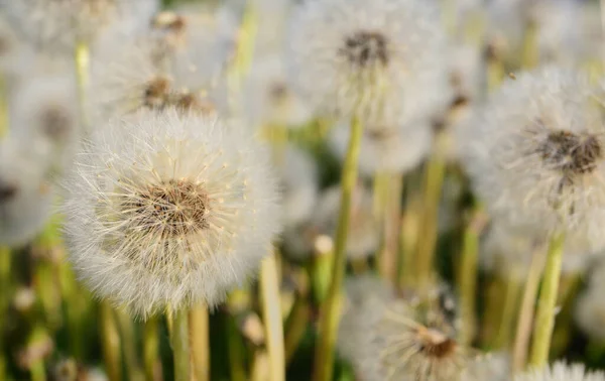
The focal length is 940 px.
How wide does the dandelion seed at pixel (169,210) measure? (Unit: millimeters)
around 45 millimeters
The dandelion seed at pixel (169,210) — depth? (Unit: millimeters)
around 197 millimeters
